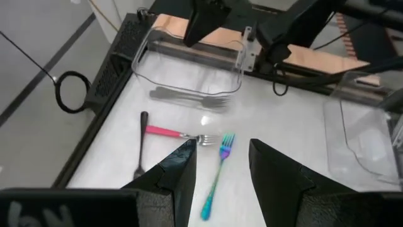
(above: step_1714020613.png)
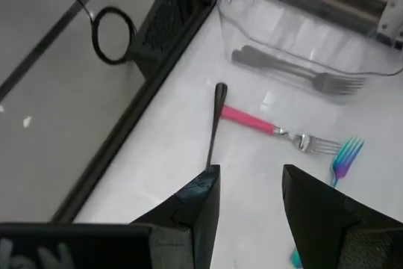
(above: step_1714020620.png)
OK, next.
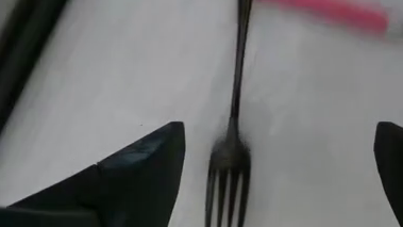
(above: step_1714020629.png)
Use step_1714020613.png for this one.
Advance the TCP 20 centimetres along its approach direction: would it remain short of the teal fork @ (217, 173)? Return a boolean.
True
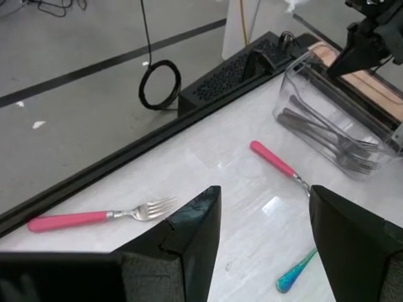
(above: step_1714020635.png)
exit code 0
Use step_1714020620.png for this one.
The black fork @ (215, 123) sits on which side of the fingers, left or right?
Left.
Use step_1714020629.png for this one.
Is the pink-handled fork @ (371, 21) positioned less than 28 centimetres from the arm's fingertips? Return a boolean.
True
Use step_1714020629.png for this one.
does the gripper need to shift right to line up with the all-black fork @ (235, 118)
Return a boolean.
False
